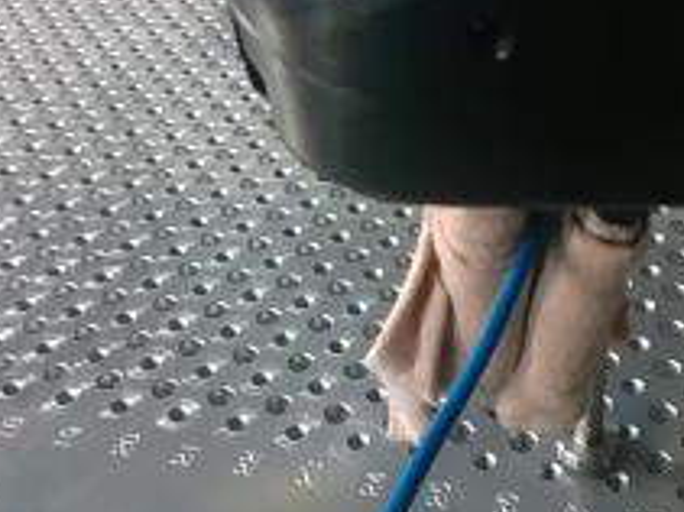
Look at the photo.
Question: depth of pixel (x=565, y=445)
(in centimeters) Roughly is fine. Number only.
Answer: 29

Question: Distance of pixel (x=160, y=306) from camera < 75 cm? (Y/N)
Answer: Y

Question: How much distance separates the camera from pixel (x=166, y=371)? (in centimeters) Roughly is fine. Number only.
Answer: 34

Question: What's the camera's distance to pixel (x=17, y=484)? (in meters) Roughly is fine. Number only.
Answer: 0.30

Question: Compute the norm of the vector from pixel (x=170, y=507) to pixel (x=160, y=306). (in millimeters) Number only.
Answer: 97

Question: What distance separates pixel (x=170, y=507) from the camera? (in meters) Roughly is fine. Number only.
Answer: 0.29

